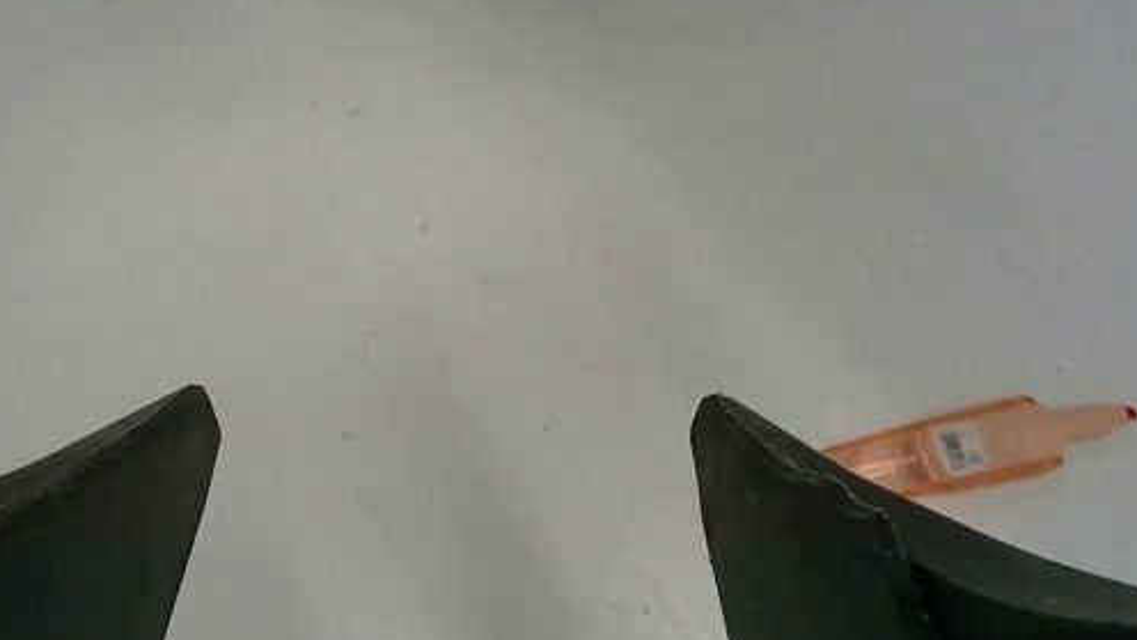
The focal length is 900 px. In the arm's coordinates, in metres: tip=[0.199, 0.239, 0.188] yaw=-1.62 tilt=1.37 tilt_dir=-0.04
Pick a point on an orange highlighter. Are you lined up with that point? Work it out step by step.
Orange highlighter: pixel (1016, 439)
Where the gripper would land if lowered vertically: (501, 600)
Error right in the picture ≈ 0.174 m
Error up in the picture ≈ 0.048 m
Picture right, in the arm's axes = (cos(yaw), sin(yaw)) = (cos(-1.62), sin(-1.62)) = (-0.049, -0.999)
Picture up, in the arm's axes = (-sin(yaw), cos(yaw)) = (0.999, -0.049)
Move = error right * picture right + error up * picture up = 0.174 * (-0.049, -0.999) + 0.048 * (0.999, -0.049) = (0.039, -0.176) m
New position = tip + move = (0.199, 0.239) + (0.039, -0.176) = (0.238, 0.063) m
Distance to move = sqrt(0.039^2 + (-0.176)^2) = 0.180 m
Lined up (within 0.02 m)? 0.180 >= 0.02, so no
